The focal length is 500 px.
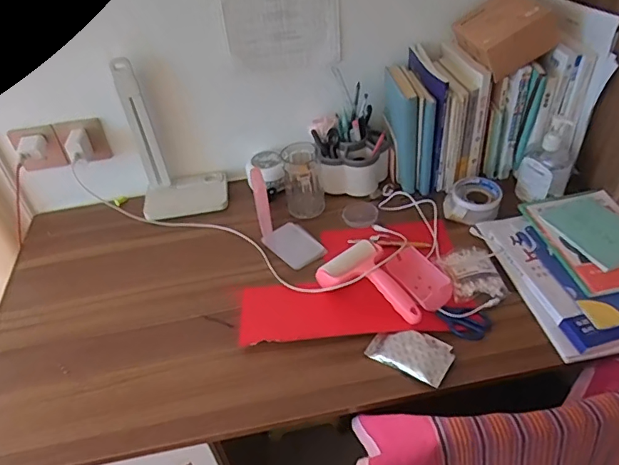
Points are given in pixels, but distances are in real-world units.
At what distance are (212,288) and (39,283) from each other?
0.339m

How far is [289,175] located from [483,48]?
407 mm

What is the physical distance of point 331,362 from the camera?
2.406ft

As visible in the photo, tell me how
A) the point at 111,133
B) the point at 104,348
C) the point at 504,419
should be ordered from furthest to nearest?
the point at 111,133 > the point at 104,348 > the point at 504,419

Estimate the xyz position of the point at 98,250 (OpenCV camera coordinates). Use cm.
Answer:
(-41.6, 3.6, 98.4)

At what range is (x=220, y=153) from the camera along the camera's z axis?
3.494 feet

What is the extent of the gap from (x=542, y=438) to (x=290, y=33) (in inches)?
30.33

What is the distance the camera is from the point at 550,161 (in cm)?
88.0

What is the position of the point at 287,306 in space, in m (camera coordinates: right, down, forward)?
(-0.037, 0.121, 0.819)

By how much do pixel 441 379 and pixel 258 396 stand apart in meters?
0.258

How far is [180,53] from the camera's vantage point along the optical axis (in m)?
0.934

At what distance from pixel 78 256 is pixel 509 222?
31.99 inches

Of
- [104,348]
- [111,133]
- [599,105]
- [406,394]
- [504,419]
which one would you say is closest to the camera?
[504,419]

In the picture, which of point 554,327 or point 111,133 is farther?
point 111,133

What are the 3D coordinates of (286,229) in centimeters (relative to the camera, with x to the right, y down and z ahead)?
(-4.4, -0.6, 94.6)

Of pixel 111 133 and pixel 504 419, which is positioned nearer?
pixel 504 419

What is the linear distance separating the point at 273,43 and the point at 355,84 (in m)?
0.180

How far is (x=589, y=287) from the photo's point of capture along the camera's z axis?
0.760 m

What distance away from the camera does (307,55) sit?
0.965m

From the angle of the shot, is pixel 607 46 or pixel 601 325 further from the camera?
pixel 607 46

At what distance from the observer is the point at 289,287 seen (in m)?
0.840

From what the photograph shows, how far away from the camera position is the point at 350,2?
0.924m

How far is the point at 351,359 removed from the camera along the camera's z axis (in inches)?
28.82
